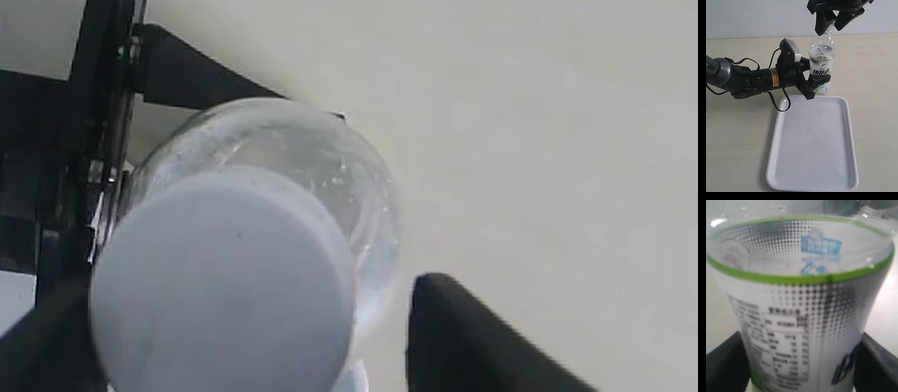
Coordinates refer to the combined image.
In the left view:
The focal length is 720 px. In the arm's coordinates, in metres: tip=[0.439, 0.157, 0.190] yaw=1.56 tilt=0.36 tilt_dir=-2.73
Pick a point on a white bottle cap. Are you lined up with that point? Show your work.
White bottle cap: pixel (227, 310)
Where the gripper would land: (262, 330)
Gap right in the image ≈ -0.003 m
Gap up in the image ≈ 0.008 m
Image right, in the arm's axes = (cos(yaw), sin(yaw)) = (cos(1.56), sin(1.56)) = (0.011, 1.000)
Image up, in the arm's axes = (-sin(yaw), cos(yaw)) = (-1.000, 0.011)
Move = gap right × image right + gap up × image up = -0.003 × (0.011, 1.000) + 0.008 × (-1.000, 0.011) = (-0.008, -0.003) m
Target = tip + move = (0.439, 0.157) + (-0.008, -0.003) = (0.431, 0.154) m
Length of the move = √((-0.008)² + (-0.003)²) = 0.009 m
Lined up (within 0.02 m)? 0.009 < 0.02, so yes
